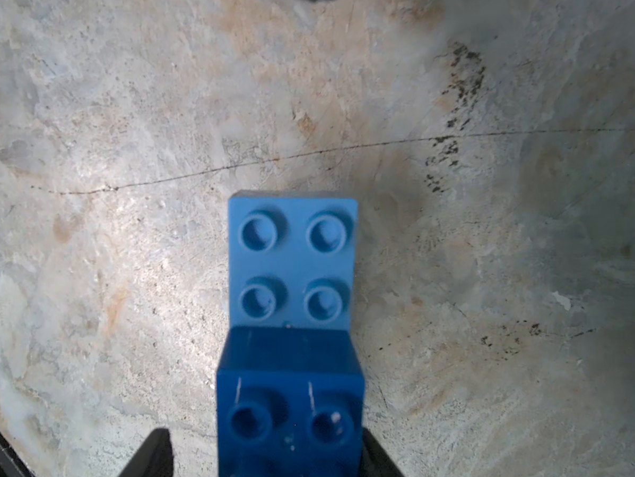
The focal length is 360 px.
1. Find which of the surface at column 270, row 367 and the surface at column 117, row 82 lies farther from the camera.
That's the surface at column 117, row 82.
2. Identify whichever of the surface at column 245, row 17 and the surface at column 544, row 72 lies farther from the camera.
The surface at column 544, row 72 is more distant.
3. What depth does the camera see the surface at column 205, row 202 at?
Looks like 15.9 cm.
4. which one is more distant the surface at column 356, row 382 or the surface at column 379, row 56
My answer is the surface at column 379, row 56.
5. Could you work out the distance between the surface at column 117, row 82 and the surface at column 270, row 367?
approx 13.6 cm
